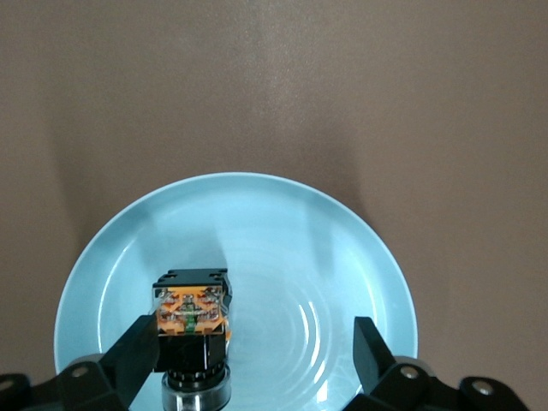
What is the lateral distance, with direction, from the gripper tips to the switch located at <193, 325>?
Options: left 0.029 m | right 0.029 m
left 0.029 m
